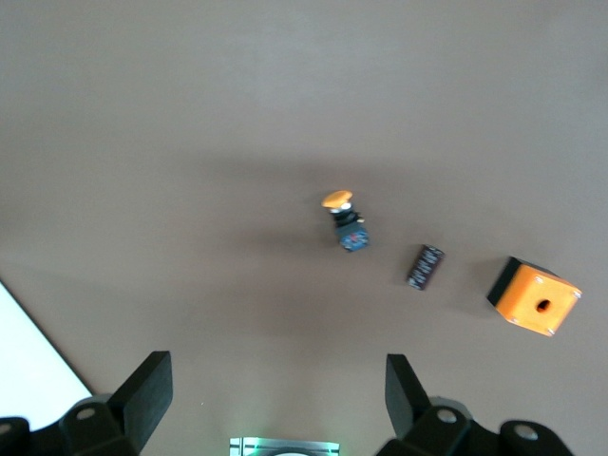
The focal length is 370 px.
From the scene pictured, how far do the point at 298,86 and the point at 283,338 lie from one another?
374mm

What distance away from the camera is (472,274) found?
54.7 cm

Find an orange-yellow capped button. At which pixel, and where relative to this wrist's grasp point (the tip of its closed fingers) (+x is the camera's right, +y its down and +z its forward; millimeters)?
(345, 219), offset (63, -73, 330)

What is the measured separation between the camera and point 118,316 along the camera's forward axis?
0.569m

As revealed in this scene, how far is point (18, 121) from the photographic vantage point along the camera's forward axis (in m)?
0.473

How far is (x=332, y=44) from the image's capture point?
445 millimetres

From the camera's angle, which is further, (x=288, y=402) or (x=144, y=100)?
(x=288, y=402)

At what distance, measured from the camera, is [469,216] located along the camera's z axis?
51.7cm

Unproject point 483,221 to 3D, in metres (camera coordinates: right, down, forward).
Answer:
(0.251, -0.011, 0.520)

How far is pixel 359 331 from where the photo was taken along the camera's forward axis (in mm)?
579

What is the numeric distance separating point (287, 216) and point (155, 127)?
0.208 meters

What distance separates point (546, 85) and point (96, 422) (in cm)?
56.2

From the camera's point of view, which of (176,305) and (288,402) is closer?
(176,305)

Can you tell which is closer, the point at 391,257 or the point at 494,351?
the point at 391,257

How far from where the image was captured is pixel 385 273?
21.48 inches

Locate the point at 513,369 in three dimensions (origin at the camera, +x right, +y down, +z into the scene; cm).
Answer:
(34.3, 23.1, 60.4)

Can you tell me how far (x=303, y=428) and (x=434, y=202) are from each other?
0.451 m

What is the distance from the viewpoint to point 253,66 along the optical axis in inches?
17.84
